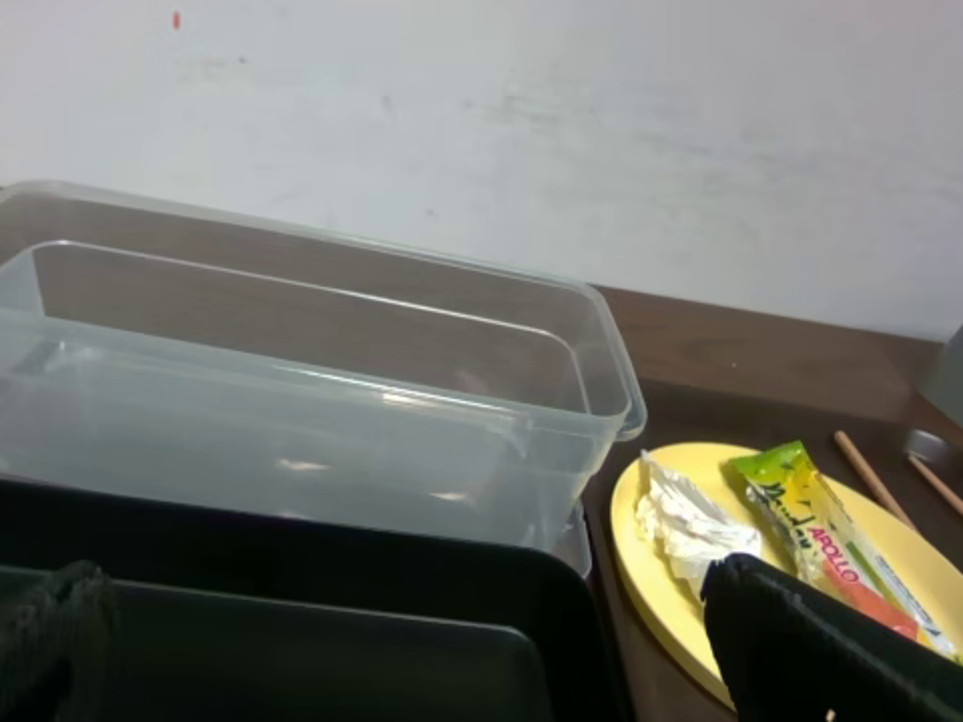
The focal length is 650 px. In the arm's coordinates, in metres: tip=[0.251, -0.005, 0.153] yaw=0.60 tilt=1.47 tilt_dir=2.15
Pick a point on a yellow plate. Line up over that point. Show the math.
Yellow plate: at (947, 594)
Where the gripper would land: below the image
Error right in the image ≈ 0.299 m
Error up in the image ≈ 0.149 m
Image right, in the arm's axes = (cos(yaw), sin(yaw)) = (cos(0.60), sin(0.60)) = (0.825, 0.565)
Image up, in the arm's axes = (-sin(yaw), cos(yaw)) = (-0.565, 0.825)
Move = error right · image right + error up · image up = 0.299 · (0.825, 0.565) + 0.149 · (-0.565, 0.825) = (0.162, 0.292) m
Goal = tip + move = (0.251, -0.005) + (0.162, 0.292) = (0.413, 0.287) m
Length of the move = √(0.162² + 0.292²) = 0.334 m
Lined up before the move (within 0.02 m)? 0.334 ≥ 0.02, so no
